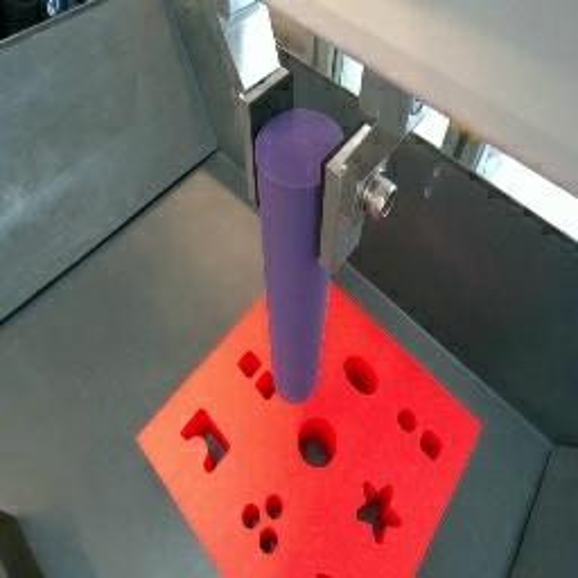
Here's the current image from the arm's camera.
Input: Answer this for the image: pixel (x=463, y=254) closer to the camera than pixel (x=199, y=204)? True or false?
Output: True
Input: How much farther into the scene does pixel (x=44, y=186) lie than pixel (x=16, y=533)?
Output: Approx. 4.7 inches
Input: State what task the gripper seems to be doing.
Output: Inserting a peg into a hole
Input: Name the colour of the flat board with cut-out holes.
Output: Bright red
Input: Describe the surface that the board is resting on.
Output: The board rests on a smooth, dark grey surface with raised grey walls around it.
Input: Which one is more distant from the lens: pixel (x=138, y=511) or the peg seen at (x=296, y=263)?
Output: Pixel (x=138, y=511)
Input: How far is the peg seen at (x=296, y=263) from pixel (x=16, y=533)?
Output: Approx. 13.6 inches
